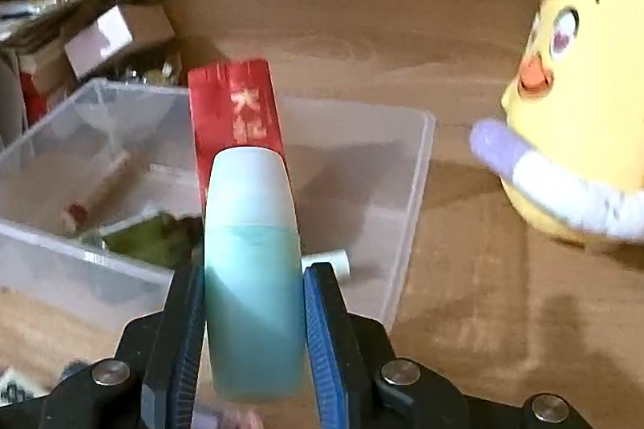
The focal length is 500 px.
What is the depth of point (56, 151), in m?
0.344
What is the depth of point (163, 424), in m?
0.070
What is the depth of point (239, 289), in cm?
11.6
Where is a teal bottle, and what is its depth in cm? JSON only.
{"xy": [253, 266], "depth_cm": 11.9}
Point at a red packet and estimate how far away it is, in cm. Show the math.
Location: (237, 123)
Edge pixels: (193, 137), (280, 127)
Apparent size = √((280 - 193)² + (137 - 127)²) = 88 px
Actual size ≈ 5.6 cm
Distance from the camera = focal length × actual size / apparent size = 500 × 5.6 / 88 = 31.8 cm
